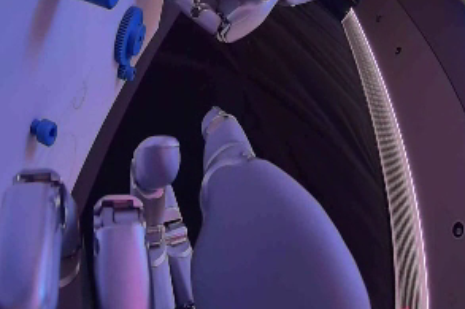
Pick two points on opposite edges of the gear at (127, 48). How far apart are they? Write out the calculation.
Actual span ≈ 7.6 cm
Edges: (122, 78), (136, 6)
Span in the image = √((136 − 122)² + (78 − 6)²) = 73 px
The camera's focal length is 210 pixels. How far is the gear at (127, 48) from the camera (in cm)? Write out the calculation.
Depth = focal length × actual span / span in the image = 210 × 7.6 / 73 = 21.9 cm
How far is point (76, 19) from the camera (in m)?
0.12
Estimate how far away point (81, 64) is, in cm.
15.4
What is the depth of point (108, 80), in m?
0.24
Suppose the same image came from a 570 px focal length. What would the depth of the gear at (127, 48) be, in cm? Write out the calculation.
Depth = focal length × actual span / span in the image = 570 × 7.6 / 73 = 59.3 cm
